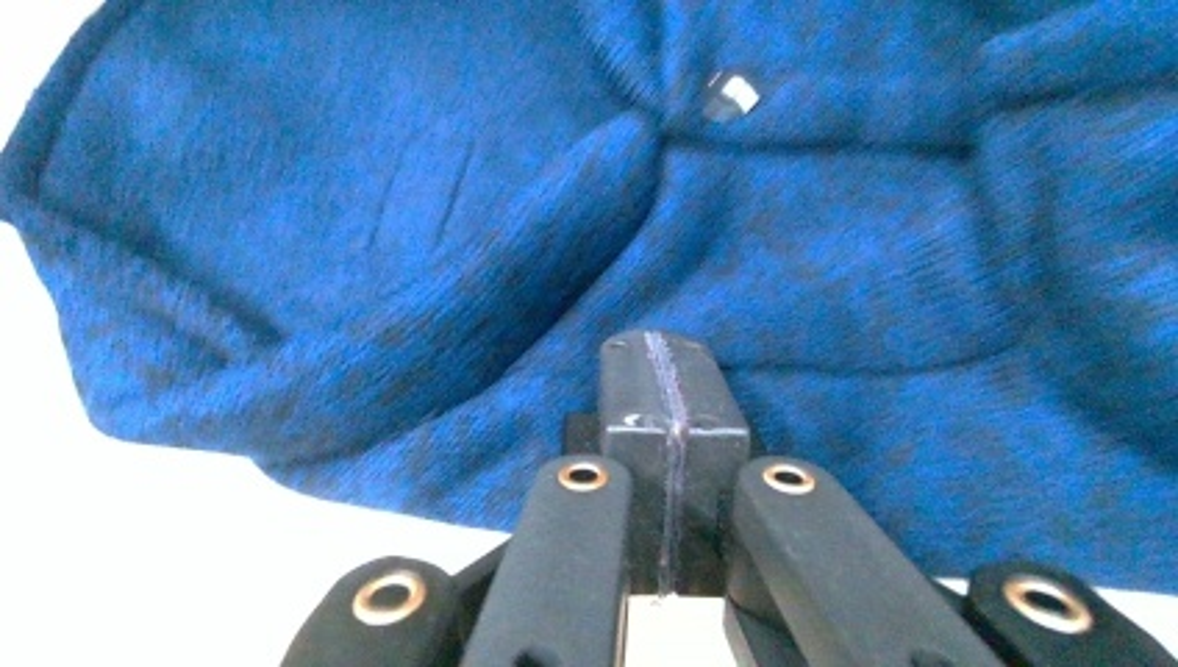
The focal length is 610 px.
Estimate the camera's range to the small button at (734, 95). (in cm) 14
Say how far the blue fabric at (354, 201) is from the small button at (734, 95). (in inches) 4
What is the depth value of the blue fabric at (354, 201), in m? 0.15
